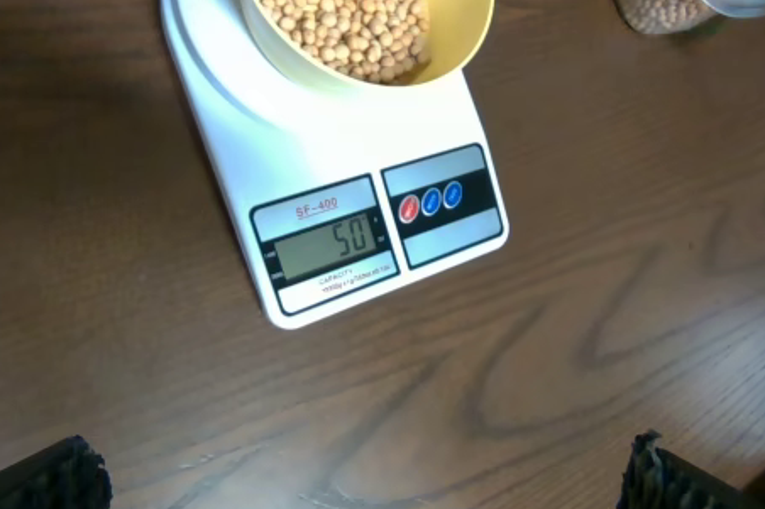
Measured at the fingertips, my distance to the white scale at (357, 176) is 8 in.
